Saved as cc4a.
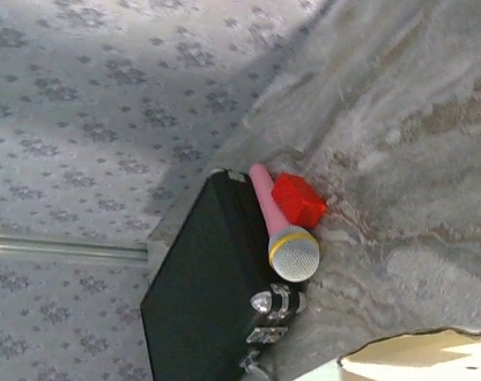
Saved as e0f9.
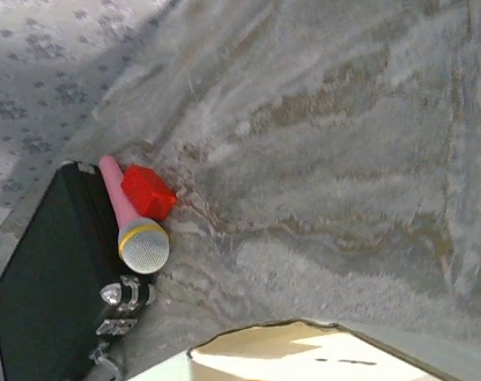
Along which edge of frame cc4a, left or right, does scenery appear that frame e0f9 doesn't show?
Left.
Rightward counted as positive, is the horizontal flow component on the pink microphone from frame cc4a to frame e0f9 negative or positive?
Negative.
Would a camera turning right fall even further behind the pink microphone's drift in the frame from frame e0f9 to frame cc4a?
No.
